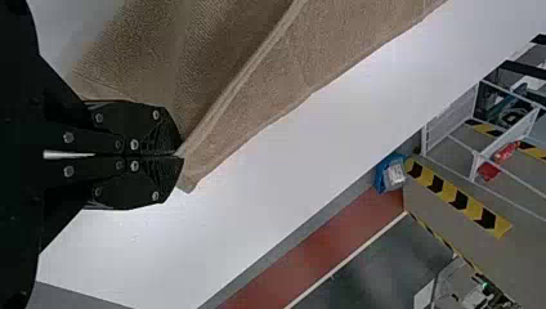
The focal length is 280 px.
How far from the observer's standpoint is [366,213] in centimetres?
245.8

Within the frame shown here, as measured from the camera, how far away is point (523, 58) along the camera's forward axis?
2.53m

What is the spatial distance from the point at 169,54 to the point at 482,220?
7.218 ft

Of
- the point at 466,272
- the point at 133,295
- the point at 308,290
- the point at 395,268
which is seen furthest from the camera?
the point at 466,272

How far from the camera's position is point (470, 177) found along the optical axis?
190.1cm

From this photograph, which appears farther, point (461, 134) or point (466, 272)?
point (466, 272)

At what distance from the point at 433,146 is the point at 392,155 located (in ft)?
1.29

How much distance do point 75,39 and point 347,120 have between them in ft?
1.09

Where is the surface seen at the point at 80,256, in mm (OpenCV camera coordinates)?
(-222, 117, 313)

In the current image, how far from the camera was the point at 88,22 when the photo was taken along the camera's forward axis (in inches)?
8.21

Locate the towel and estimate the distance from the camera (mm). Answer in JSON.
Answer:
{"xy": [258, 97], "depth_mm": 304}

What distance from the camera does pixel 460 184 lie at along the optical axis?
1.99 m

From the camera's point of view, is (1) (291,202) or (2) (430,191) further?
(2) (430,191)

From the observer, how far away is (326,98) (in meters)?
0.37

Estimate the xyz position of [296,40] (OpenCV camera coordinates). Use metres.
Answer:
(0.021, -0.118, 0.291)

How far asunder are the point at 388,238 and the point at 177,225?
3144 millimetres

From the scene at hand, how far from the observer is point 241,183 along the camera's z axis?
37.8 cm

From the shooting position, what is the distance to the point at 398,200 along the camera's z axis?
266.1 centimetres
